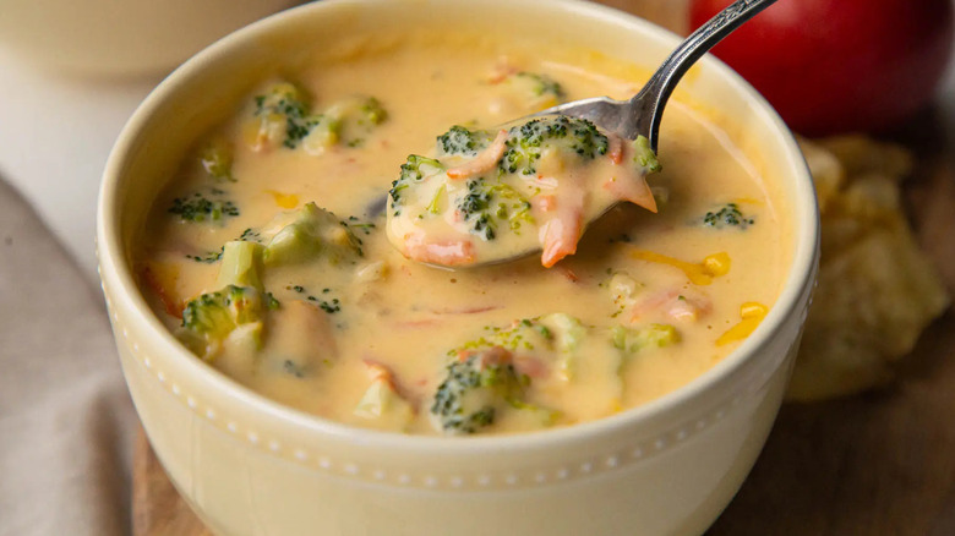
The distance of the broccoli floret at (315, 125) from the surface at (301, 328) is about 0.066 m.
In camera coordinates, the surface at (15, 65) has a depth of 0.400 m.
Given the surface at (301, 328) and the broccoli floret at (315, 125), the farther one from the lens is the broccoli floret at (315, 125).
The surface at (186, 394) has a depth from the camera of 0.281 m.
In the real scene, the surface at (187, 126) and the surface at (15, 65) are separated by 0.080 m, point to point.
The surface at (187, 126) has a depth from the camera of 0.341 m.
